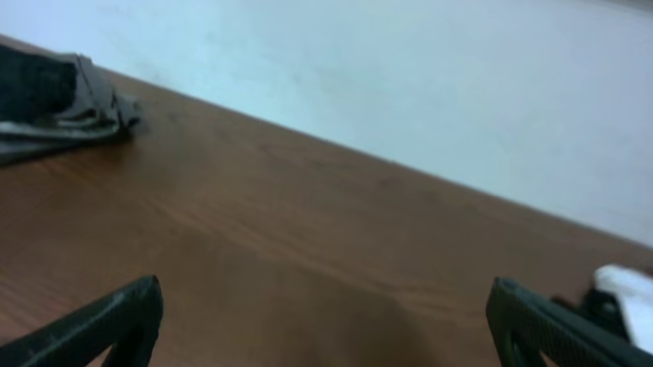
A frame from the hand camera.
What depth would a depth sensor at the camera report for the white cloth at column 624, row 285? 0.471 m
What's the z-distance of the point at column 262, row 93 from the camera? 0.698 m
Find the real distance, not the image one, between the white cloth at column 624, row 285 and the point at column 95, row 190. 0.764 m
